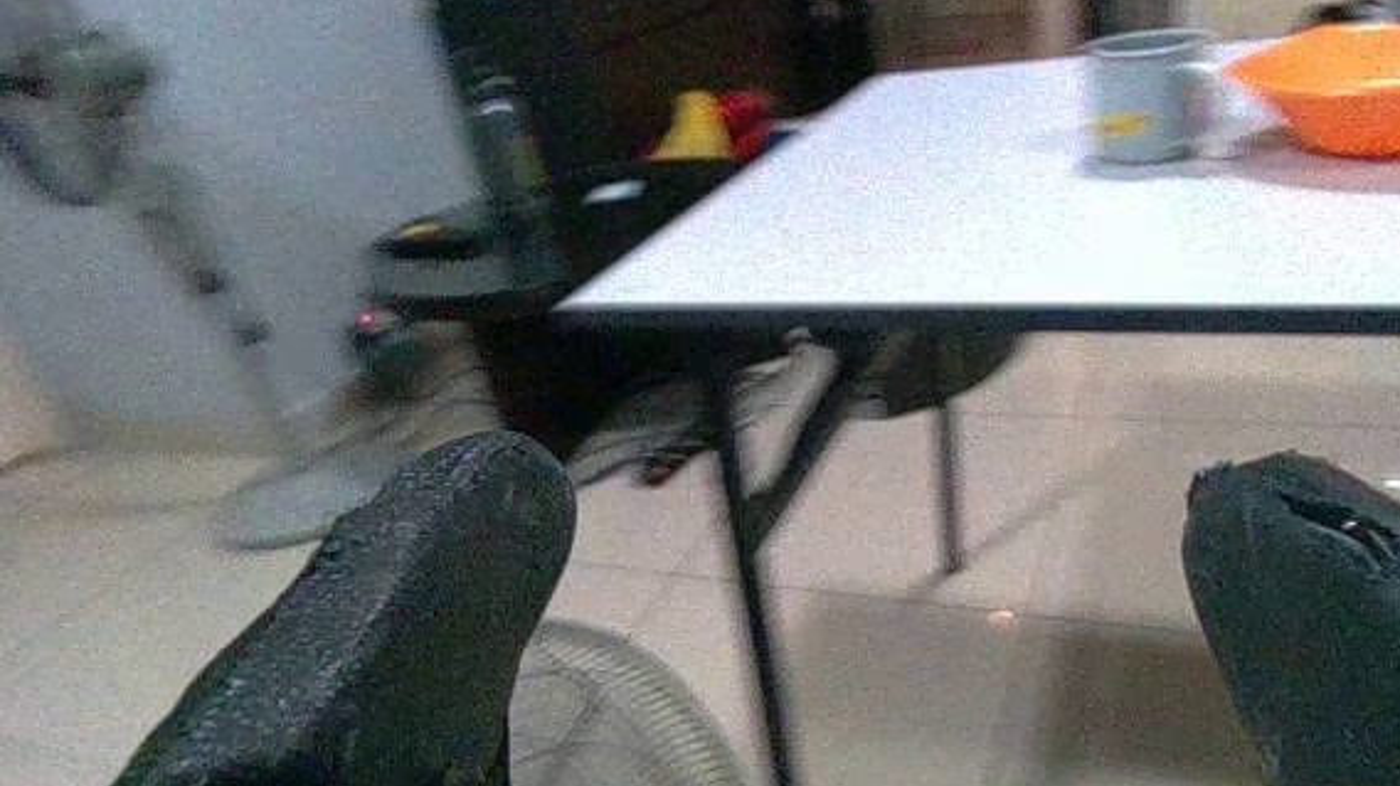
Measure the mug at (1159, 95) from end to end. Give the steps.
True size: about 7.7 cm
Opposite edges: (1089, 101), (1212, 92)
Size in pixels = sqrt((1212 - 1089)^2 + (101 - 92)^2) = 123 px
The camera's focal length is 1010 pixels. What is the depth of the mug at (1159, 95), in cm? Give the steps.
Distance from the camera = focal length * true size / size in pixels = 1010 * 7.7 / 123 = 63.2 cm
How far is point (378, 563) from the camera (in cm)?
6.9
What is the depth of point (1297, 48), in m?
0.704
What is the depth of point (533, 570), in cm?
8.7
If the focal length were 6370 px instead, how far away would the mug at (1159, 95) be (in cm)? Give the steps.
Distance from the camera = focal length * true size / size in pixels = 6370 * 7.7 / 123 = 398.8 cm
